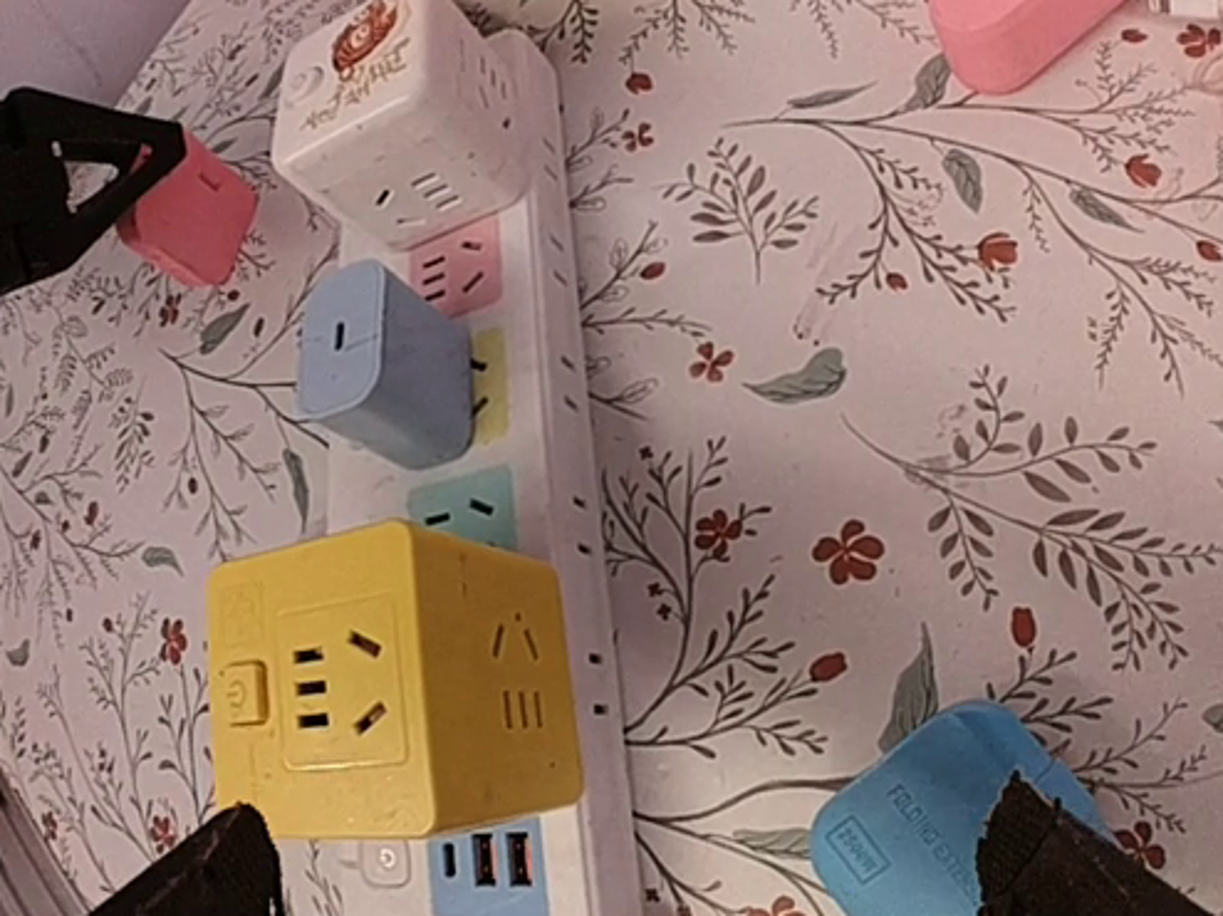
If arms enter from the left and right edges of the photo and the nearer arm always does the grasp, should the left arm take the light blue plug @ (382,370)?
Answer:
Yes.
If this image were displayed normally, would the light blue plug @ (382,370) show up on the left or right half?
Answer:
Left.
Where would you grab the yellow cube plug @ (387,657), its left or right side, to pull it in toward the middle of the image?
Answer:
Right.
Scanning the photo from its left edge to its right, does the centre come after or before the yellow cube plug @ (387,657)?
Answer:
After.
